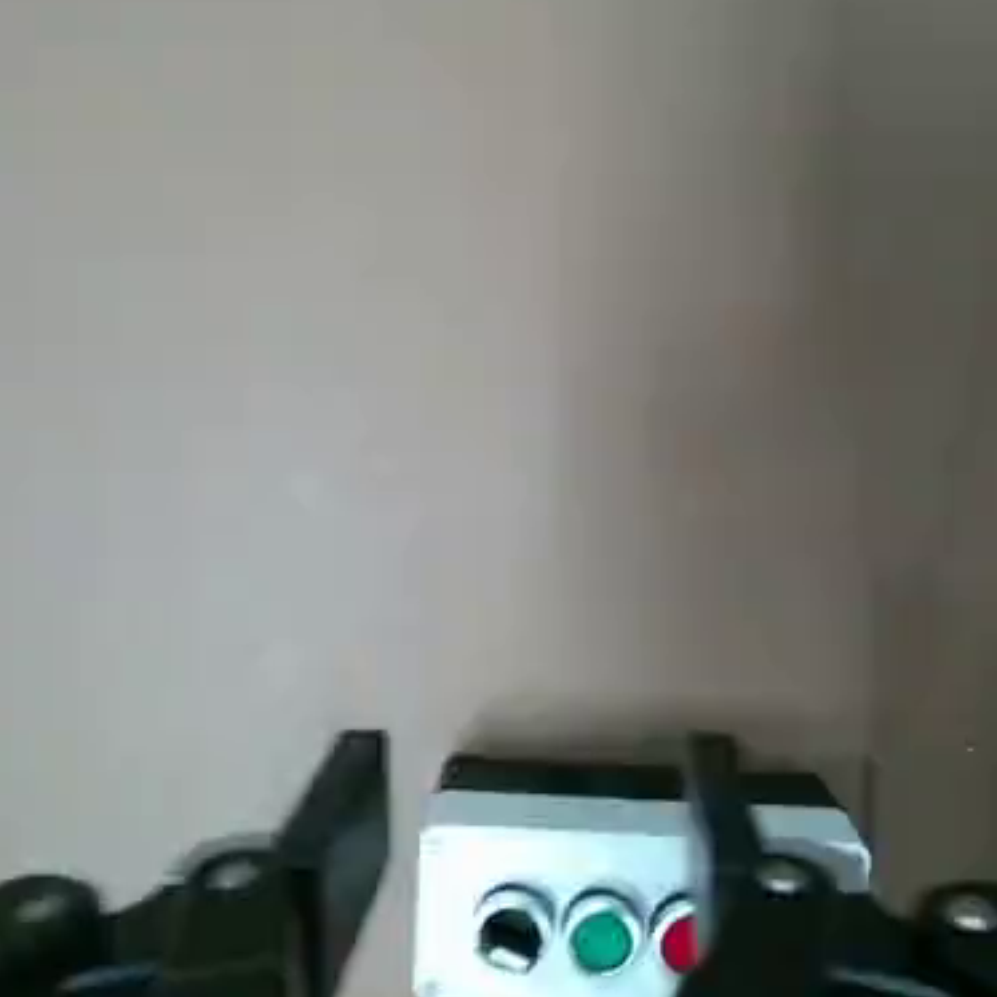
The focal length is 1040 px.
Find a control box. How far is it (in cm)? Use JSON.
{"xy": [557, 904], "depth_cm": 38.9}
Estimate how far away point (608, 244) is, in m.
0.430
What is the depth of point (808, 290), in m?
0.434
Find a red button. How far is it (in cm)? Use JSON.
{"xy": [677, 931], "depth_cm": 38.2}
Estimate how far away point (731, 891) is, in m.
0.110
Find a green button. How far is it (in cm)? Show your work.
Pixel: (600, 939)
Endpoints: (580, 964), (625, 919)
Span in pixels = √((625 - 580)² + (964 - 919)²) = 64 px
Actual span ≈ 2.3 cm
Depth = focal length × actual span / span in pixels = 1040 × 2.3 / 64 = 37.4 cm
